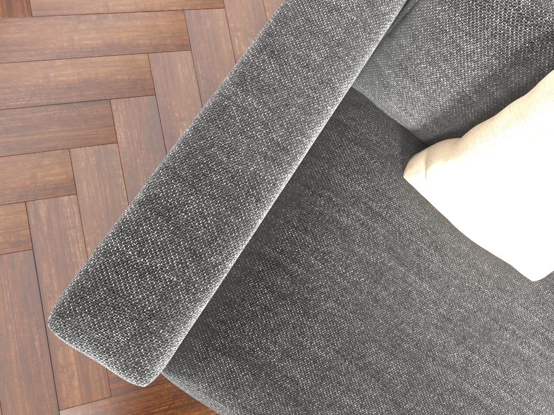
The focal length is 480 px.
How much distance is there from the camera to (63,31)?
1.41 m

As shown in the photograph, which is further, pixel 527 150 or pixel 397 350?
pixel 397 350

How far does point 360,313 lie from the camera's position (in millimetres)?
1133

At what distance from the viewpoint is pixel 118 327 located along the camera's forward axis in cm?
75

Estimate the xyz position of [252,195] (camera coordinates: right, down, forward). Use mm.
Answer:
(-42, -39, 831)

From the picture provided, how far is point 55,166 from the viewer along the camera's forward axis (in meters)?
1.36

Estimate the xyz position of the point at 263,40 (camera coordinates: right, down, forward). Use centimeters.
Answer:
(-2, -33, 88)

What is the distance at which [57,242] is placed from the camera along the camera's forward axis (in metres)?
1.34

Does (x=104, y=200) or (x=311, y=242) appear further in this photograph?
(x=104, y=200)

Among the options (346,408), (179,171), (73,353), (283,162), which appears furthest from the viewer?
(73,353)

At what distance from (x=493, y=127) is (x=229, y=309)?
26.6 inches

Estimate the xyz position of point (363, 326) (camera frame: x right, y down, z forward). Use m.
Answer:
(0.20, 0.26, 1.13)

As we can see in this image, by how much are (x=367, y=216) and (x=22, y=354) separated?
979mm

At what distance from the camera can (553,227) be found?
1092 millimetres

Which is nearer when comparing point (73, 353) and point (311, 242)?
point (311, 242)

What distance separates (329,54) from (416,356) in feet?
2.40

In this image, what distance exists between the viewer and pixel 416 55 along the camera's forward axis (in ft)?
3.47

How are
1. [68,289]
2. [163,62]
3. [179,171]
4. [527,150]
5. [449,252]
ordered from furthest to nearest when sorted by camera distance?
1. [163,62]
2. [449,252]
3. [527,150]
4. [179,171]
5. [68,289]

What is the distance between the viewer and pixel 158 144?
1.45 metres

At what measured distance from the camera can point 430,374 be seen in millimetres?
1160

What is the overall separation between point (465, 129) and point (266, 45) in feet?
1.75

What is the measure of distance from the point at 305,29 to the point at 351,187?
16.4 inches

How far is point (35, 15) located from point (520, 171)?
1.36 m
